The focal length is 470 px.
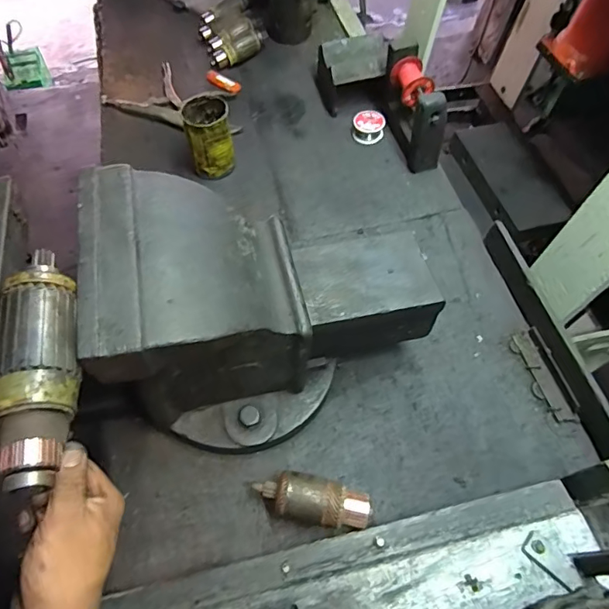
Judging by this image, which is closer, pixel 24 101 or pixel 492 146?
pixel 492 146

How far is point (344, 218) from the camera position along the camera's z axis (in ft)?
2.46

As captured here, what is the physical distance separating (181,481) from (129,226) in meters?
0.31

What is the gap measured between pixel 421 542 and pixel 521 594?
10.0 centimetres

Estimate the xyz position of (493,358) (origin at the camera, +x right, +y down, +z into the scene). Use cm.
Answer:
(25.4, 7.1, 65.0)

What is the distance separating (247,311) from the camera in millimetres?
410

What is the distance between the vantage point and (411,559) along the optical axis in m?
0.50

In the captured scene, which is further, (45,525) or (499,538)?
(499,538)

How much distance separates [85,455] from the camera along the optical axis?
0.39 m

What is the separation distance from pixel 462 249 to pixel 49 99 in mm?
2158

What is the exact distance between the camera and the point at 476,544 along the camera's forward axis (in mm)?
508

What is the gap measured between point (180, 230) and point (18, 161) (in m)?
1.89

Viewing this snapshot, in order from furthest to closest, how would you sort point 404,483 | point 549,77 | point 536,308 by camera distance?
1. point 549,77
2. point 536,308
3. point 404,483

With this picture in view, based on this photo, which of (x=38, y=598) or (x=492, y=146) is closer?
(x=38, y=598)

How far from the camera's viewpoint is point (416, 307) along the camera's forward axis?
507 mm

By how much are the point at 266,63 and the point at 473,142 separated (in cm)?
49.3

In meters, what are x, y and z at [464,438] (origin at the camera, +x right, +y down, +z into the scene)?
(0.196, 0.163, 0.597)

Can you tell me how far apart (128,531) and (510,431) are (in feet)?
1.53

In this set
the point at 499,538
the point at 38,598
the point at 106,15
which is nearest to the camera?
the point at 38,598

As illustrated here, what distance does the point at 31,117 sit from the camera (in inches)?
80.85

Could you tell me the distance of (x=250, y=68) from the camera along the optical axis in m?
0.96

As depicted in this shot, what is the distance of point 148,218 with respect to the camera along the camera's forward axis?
409mm

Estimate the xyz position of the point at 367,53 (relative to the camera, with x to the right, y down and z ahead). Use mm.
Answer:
(112, -450, 828)
